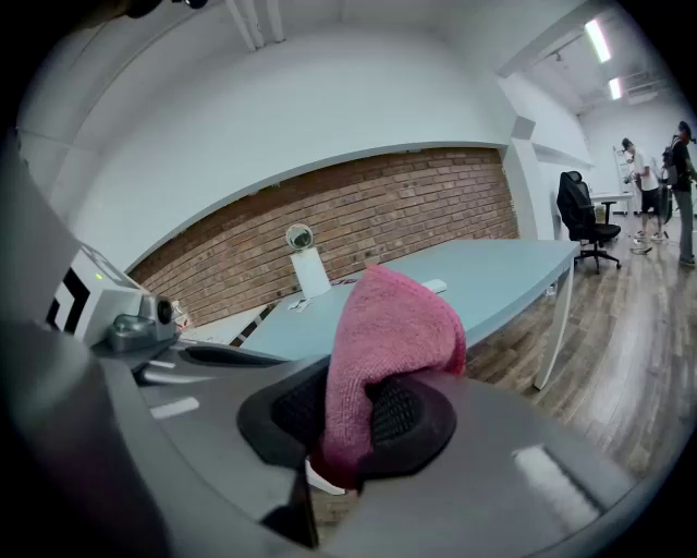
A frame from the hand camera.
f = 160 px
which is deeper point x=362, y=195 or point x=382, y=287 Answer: point x=362, y=195
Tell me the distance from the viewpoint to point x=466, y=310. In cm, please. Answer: 28.4
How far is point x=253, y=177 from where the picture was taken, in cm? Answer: 72.9
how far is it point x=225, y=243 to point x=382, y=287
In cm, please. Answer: 114.0
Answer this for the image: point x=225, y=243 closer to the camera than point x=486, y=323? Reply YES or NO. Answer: NO
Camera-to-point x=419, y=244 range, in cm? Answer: 102.1
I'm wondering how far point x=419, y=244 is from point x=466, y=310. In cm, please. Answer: 81.3
